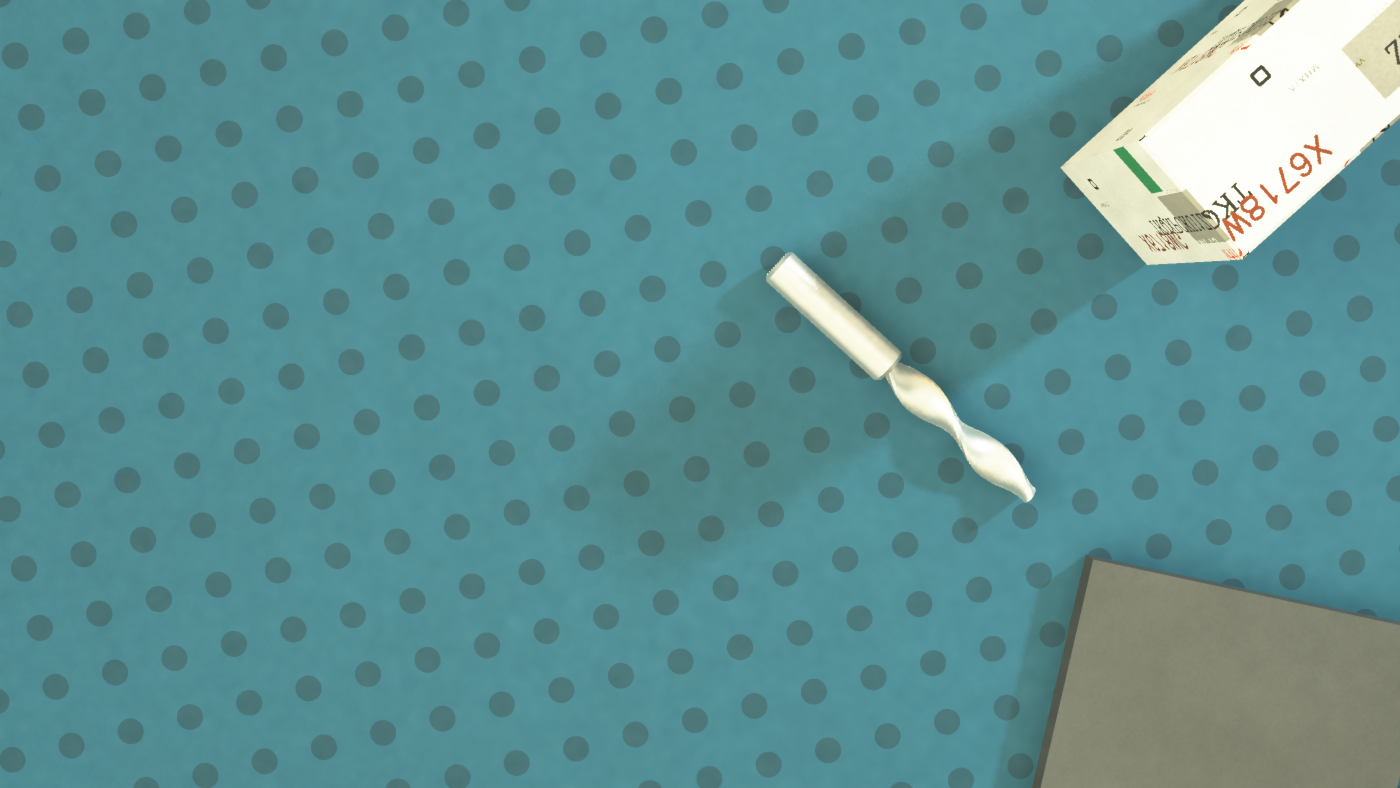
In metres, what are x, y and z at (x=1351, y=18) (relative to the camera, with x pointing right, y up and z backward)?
(0.121, 0.070, -0.319)

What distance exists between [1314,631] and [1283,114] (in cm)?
13.0

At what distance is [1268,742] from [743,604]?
0.12m

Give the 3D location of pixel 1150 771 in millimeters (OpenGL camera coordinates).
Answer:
(103, -86, -391)

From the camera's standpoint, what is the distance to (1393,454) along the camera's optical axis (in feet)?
1.29

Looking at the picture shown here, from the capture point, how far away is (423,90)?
0.39 metres

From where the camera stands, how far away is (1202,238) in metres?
0.33

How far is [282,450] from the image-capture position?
1.291 feet

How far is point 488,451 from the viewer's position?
15.50 inches

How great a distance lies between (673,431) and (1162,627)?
0.393 ft

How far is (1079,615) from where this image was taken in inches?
15.33

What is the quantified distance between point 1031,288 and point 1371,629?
0.11 metres

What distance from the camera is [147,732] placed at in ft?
1.30

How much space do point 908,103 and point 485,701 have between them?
0.552ft

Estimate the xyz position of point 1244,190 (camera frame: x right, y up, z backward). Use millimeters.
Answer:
(102, 38, -321)

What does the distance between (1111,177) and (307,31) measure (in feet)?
0.59

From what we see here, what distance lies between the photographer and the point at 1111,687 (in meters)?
0.39

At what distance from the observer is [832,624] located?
396 millimetres
